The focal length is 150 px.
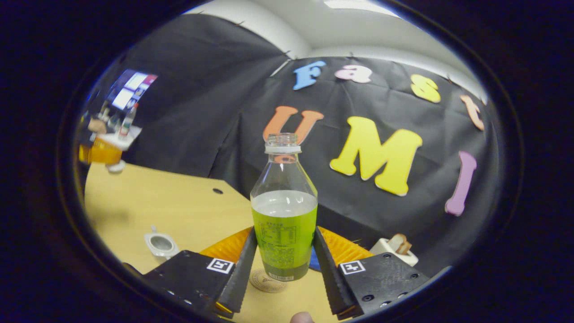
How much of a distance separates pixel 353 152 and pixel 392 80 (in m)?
0.642

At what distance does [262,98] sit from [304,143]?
617 millimetres

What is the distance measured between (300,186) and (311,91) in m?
0.916

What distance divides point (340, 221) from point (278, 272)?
451 mm

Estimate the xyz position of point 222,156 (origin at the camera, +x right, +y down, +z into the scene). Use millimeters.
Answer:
(-480, -69, 972)

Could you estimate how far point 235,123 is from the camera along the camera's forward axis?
1.017 meters

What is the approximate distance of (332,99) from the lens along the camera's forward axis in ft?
2.348

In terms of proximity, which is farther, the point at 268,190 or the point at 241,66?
the point at 241,66

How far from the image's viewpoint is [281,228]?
0.098 meters

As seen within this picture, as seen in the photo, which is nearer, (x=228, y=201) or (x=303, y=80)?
(x=228, y=201)

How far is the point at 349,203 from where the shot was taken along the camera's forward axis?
498mm

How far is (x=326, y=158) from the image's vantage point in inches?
24.13

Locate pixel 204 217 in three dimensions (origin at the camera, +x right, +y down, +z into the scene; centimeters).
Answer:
(-28.3, 20.1, 39.4)

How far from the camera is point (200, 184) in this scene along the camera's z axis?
675 mm

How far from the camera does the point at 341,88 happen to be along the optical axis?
71.7 cm

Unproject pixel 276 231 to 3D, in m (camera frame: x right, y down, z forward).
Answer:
(-0.009, 0.058, 0.099)

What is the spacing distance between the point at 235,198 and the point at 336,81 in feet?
3.343

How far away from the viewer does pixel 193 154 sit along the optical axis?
84.3 centimetres

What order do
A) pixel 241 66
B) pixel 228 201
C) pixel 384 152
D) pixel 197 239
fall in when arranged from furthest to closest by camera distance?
pixel 241 66, pixel 228 201, pixel 384 152, pixel 197 239

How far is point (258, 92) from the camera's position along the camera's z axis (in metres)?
1.057

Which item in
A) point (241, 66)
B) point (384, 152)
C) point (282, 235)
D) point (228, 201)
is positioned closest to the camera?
point (282, 235)

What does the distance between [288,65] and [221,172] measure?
4.263 feet
